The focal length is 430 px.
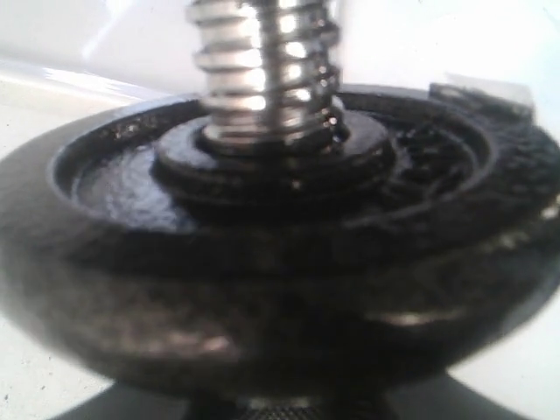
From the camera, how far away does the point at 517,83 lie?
0.33 meters

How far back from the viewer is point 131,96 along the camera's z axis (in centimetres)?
27.3

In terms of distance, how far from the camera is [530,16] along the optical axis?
0.33 meters

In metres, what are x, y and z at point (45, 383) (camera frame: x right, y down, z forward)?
(-0.111, 0.092, 0.208)

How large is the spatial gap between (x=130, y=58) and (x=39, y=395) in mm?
200

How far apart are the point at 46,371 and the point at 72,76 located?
0.17 m

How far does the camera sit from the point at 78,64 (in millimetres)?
276

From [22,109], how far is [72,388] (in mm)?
161

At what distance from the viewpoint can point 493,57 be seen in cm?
32.9

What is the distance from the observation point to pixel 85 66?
0.905 feet

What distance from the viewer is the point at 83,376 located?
0.21m

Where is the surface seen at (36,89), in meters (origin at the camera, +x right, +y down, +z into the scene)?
(-0.148, -0.062, 0.265)

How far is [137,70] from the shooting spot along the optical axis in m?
0.28

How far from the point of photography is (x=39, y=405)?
204mm

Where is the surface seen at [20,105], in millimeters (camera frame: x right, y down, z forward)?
(-154, -51, 260)
